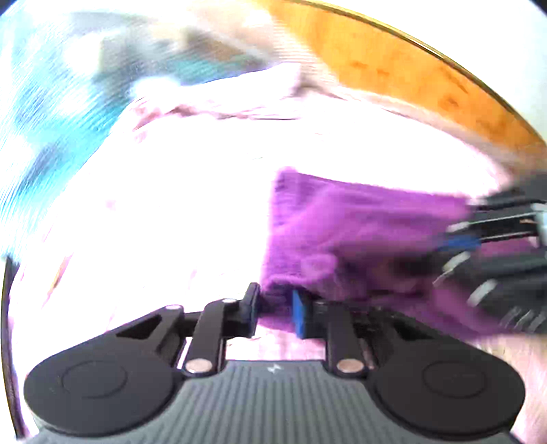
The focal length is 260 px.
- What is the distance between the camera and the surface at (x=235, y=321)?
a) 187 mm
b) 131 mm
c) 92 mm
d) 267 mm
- c
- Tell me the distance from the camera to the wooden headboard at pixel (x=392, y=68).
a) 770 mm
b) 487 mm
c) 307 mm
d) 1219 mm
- b
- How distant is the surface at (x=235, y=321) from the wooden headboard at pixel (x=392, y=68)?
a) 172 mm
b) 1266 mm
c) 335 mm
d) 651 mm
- d
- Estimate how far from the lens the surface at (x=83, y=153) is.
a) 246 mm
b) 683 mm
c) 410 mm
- a
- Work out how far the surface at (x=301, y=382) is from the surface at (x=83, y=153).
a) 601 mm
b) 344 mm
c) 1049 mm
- b
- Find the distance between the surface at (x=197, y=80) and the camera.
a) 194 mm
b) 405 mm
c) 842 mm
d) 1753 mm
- b
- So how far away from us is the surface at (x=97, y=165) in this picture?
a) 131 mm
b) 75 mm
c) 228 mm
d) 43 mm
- c
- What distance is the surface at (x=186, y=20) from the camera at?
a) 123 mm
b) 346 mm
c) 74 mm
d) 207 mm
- b
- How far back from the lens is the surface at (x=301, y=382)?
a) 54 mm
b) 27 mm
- a
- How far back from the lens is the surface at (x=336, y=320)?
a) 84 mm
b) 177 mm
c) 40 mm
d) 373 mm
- a
